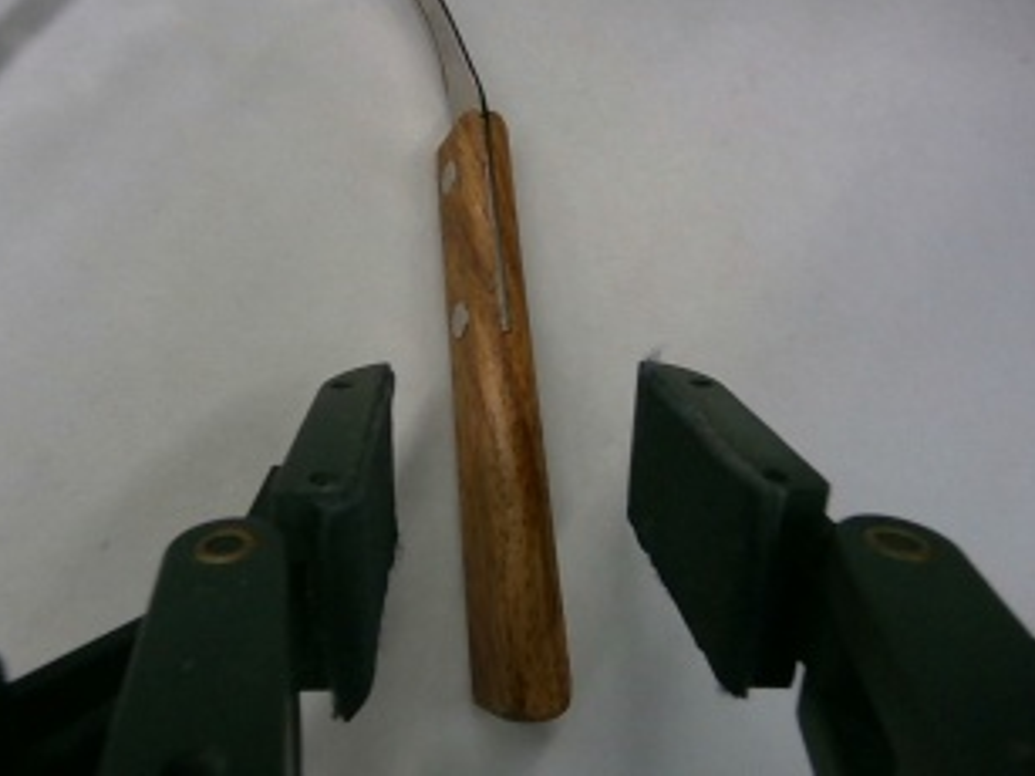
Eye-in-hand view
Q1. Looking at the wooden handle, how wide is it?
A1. 1.3 cm

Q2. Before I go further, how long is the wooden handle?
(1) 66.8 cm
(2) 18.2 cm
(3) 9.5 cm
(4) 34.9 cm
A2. (3)

